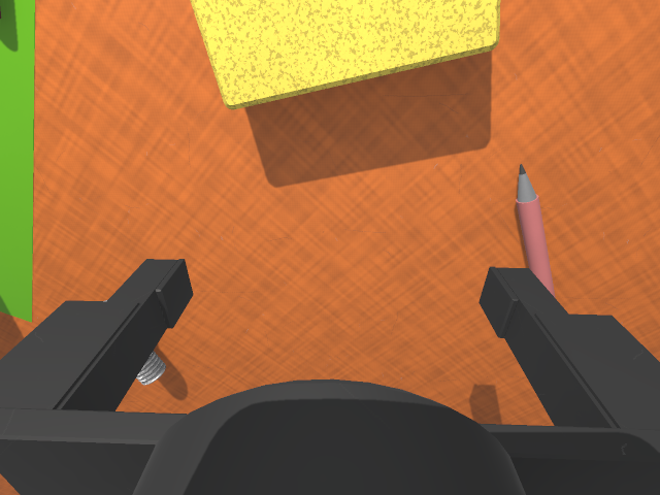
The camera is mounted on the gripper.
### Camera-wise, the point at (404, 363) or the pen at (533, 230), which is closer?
The pen at (533, 230)

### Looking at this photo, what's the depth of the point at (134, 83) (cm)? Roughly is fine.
About 17 centimetres

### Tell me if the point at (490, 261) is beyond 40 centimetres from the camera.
No

